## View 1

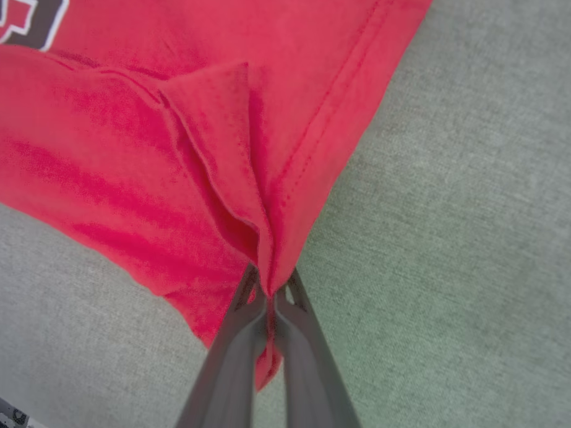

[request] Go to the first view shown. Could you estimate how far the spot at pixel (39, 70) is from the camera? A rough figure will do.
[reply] 12 cm
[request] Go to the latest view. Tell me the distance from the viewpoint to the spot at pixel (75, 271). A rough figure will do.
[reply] 13 cm
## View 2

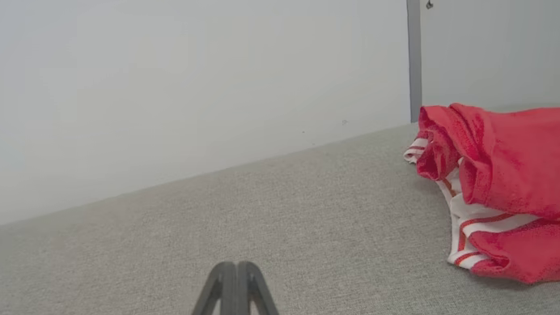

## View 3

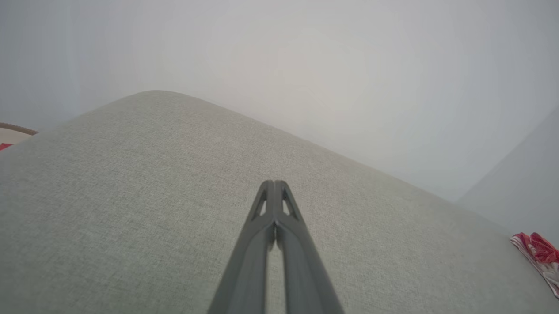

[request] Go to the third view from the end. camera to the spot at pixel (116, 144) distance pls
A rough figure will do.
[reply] 12 cm
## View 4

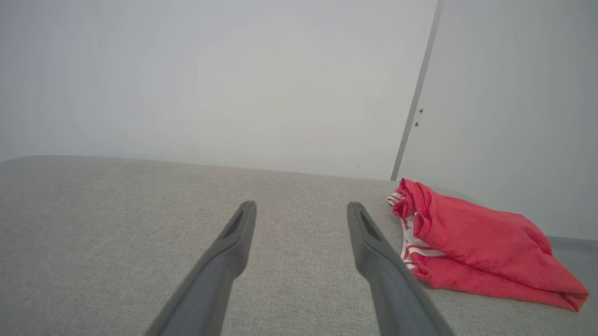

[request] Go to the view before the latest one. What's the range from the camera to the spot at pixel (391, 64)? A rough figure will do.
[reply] 55 cm
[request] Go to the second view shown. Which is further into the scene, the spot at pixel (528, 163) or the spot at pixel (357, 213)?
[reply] the spot at pixel (357, 213)
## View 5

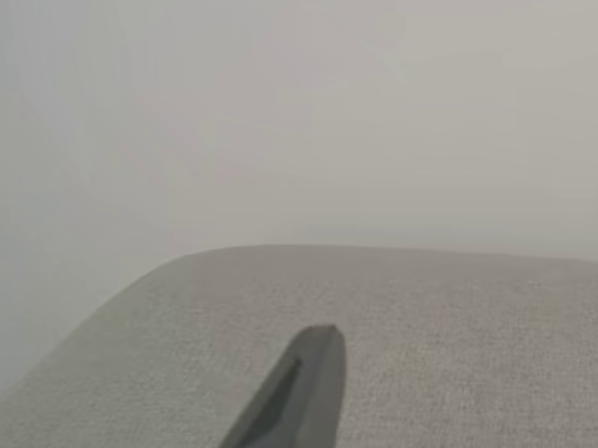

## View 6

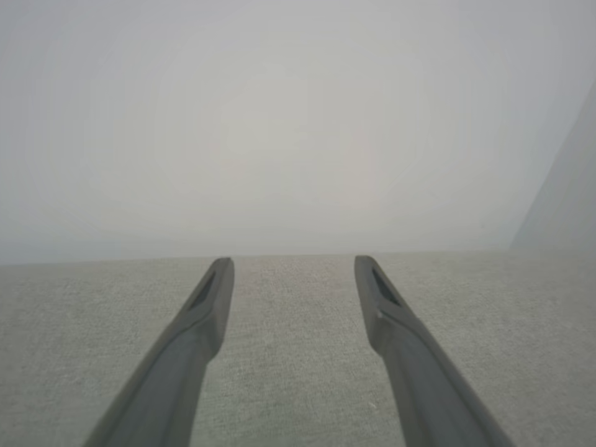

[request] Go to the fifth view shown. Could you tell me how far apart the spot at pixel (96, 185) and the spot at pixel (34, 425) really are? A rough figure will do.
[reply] 43 cm
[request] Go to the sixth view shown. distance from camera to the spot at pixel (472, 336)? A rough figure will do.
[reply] 25 cm
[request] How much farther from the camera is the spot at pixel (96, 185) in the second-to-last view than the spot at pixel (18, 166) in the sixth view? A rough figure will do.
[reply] 44 cm
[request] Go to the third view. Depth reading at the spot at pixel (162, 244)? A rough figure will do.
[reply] 20 cm
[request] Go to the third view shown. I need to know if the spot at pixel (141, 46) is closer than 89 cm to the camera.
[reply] yes
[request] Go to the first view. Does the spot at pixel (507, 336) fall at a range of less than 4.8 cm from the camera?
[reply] no
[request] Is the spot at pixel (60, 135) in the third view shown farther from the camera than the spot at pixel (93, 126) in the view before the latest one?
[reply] no
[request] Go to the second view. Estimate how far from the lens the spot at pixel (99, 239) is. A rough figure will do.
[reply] 35 cm
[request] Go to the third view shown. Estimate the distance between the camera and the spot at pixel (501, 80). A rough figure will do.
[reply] 54 cm
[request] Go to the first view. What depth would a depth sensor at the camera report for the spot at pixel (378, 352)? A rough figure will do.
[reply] 12 cm
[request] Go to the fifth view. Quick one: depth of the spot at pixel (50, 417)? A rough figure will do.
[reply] 40 cm
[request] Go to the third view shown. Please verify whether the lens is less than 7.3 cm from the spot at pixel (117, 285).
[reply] no
